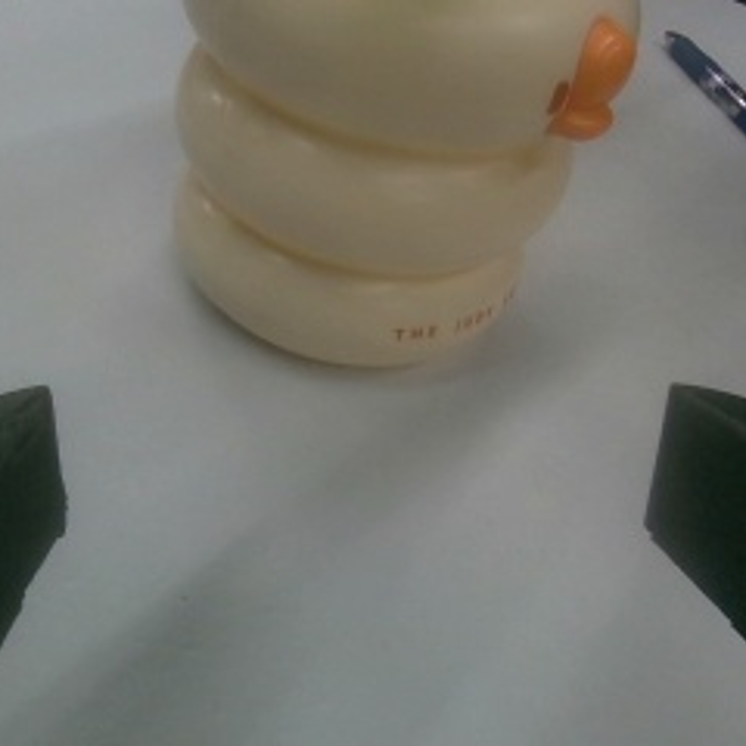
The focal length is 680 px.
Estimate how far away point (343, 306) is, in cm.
16.4
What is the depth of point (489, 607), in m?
0.149
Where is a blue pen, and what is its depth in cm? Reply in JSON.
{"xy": [735, 104], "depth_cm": 34.4}
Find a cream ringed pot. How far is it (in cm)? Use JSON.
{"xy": [377, 172], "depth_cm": 14.1}
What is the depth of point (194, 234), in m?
0.179
